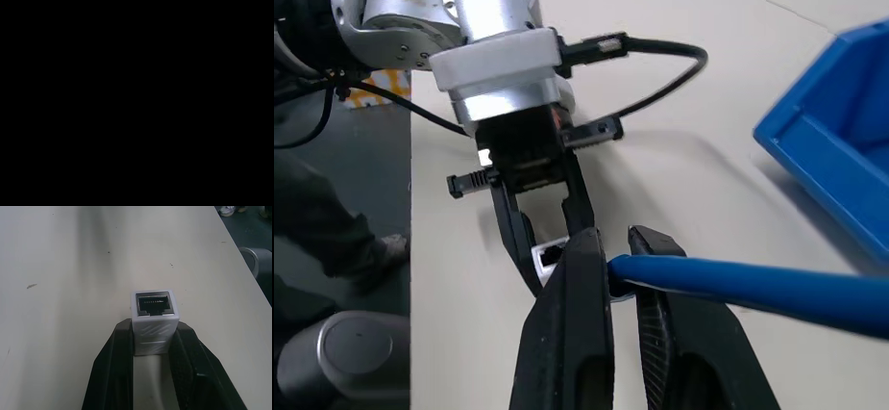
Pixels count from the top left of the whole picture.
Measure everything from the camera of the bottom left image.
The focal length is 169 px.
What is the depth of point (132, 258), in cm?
13.7
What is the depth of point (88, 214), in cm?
16.8
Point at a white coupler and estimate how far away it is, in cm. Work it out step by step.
Position in the image: (154, 321)
Endpoints: (132, 323), (178, 321)
Size in the image = √((178 - 132)² + (323 - 321)²) = 46 px
Actual size ≈ 2.0 cm
Depth = focal length · actual size / size in the image = 169 · 2.0 / 46 = 7.3 cm
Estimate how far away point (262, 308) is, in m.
0.114
